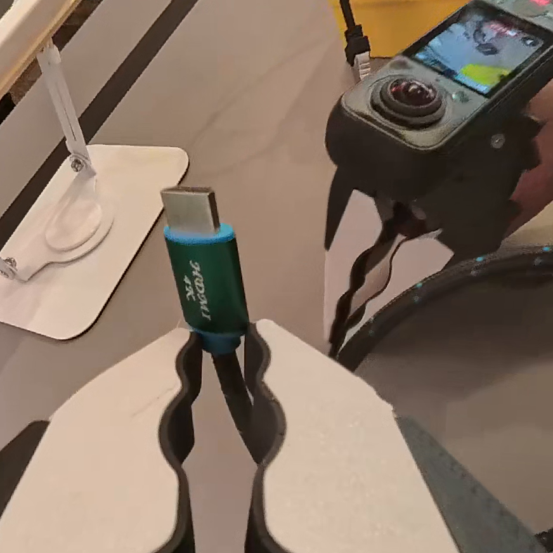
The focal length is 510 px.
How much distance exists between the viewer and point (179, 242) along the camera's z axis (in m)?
0.118

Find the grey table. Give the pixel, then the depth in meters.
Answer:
(238, 40), 0.624 meters

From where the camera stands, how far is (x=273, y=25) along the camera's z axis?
0.620 m

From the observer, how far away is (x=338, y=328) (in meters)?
0.327

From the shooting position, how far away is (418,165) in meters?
0.183

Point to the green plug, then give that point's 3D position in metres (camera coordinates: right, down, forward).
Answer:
(203, 274), at (-0.018, 0.001, 0.121)

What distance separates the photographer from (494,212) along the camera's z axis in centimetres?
25.7

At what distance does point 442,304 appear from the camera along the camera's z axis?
34.8 cm

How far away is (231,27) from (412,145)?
531 millimetres

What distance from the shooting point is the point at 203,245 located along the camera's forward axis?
118mm

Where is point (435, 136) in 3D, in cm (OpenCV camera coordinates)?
(4.9, -4.2, 18.1)

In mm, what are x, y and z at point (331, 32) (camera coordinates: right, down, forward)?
(50, -234, 577)

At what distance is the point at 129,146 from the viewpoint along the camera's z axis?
1.833 feet
